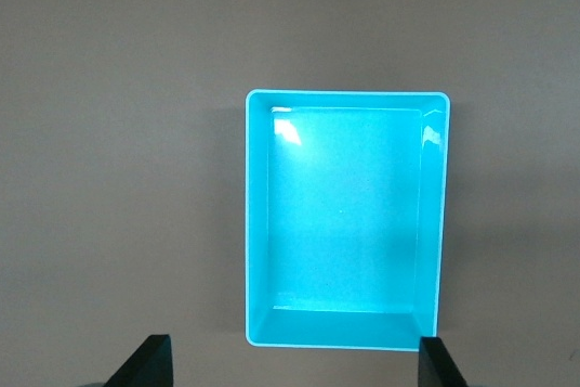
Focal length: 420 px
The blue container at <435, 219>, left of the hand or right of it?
To center on the blue container at <435, 219>, the arm must translate right.

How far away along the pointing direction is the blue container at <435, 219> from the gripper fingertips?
The along-axis distance from the fingertips to the blue container at <435, 219> works out to 14.9 inches.

